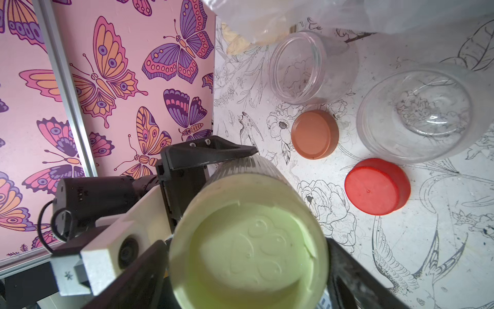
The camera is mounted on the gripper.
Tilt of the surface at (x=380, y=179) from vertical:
87 degrees
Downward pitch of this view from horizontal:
35 degrees
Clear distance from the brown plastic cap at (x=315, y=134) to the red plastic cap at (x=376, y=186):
4.5 centimetres
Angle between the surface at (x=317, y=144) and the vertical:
89 degrees
